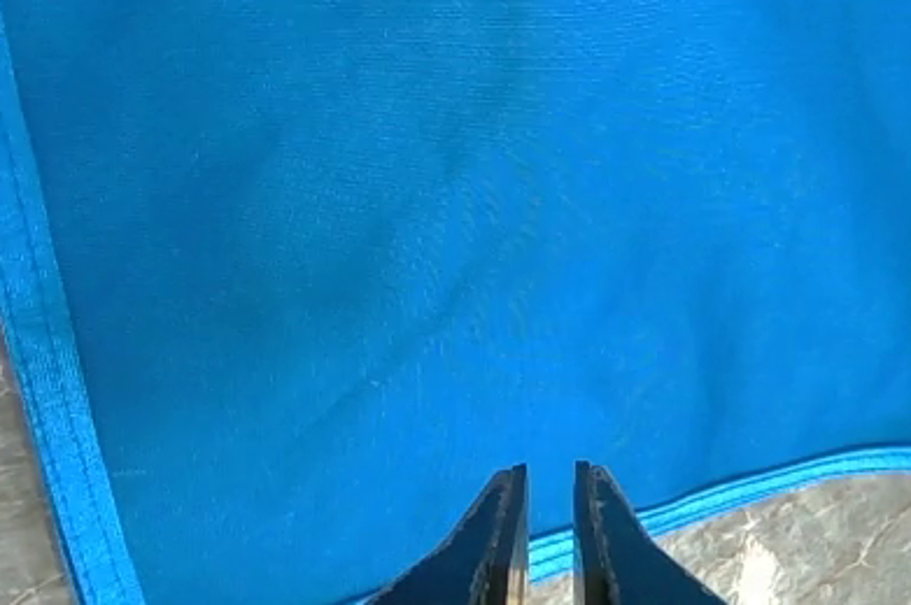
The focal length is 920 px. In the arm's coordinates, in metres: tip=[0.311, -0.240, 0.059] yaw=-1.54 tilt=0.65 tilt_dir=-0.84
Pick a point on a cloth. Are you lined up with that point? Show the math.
Cloth: at (413, 152)
Going straight down, the gripper lands at: (429, 371)
Gap right in the picture ≈ -0.001 m
Gap up in the picture ≈ 0.045 m
Picture right, in the arm's axes = (cos(yaw), sin(yaw)) = (cos(-1.54), sin(-1.54)) = (0.031, -1.000)
Picture up, in the arm's axes = (-sin(yaw), cos(yaw)) = (1.000, 0.031)
Move = gap right × picture right + gap up × picture up = -0.001 × (0.031, -1.000) + 0.045 × (1.000, 0.031) = (0.045, 0.002) m
Target = tip + move = (0.311, -0.240) + (0.045, 0.002) = (0.356, -0.238) m
Length of the move = √(0.045² + 0.002²) = 0.045 m
Lined up (within 0.02 m)? 0.045 ≥ 0.02, so no
